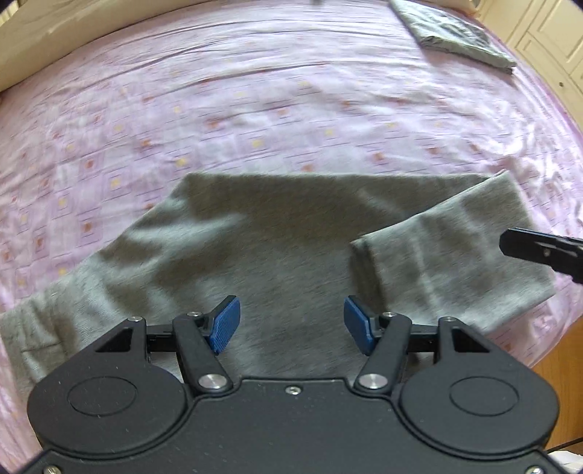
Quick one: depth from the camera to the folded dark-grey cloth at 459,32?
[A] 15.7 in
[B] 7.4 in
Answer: [A] 15.7 in
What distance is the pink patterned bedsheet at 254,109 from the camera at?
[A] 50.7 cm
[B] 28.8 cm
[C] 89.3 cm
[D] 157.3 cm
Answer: [B] 28.8 cm
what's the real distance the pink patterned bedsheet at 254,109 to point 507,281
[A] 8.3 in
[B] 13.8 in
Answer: [B] 13.8 in
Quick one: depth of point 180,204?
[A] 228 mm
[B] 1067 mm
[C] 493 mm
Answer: [A] 228 mm
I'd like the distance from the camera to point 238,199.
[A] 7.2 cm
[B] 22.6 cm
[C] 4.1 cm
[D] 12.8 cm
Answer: [B] 22.6 cm
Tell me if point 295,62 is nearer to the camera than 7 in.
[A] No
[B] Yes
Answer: [A] No
